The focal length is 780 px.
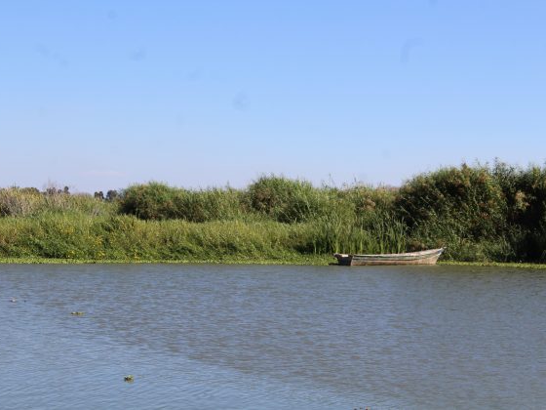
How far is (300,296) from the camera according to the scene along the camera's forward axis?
1839 centimetres

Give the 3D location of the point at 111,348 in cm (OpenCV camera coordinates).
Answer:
(-249, 222, 1198)

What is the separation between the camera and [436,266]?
26.7m

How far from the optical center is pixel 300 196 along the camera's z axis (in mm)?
36649

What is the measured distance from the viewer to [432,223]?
30.4 meters

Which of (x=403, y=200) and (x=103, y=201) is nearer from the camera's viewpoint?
(x=403, y=200)

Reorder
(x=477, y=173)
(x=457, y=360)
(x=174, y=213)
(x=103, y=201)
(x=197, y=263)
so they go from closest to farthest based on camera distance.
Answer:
(x=457, y=360) < (x=197, y=263) < (x=477, y=173) < (x=174, y=213) < (x=103, y=201)

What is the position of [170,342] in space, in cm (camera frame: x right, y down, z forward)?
(-167, 222, 1262)

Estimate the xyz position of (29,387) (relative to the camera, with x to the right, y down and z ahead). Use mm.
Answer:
(-2978, 2227, 9495)

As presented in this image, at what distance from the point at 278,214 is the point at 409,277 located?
47.0 ft

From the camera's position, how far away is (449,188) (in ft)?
102

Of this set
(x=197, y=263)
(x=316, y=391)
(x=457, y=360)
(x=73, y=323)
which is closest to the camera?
(x=316, y=391)

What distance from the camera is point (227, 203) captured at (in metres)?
37.7

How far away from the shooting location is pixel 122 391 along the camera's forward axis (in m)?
9.33

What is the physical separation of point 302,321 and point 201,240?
1424cm

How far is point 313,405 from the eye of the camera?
888 centimetres

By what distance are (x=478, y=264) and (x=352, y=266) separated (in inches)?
188

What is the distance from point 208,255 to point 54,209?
12.4 meters

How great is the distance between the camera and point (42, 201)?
126 ft

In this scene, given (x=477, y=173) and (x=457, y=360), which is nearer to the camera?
(x=457, y=360)

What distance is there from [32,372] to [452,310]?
9314 mm

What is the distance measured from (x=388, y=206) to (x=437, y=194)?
2.71m

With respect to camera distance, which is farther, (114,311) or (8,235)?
(8,235)
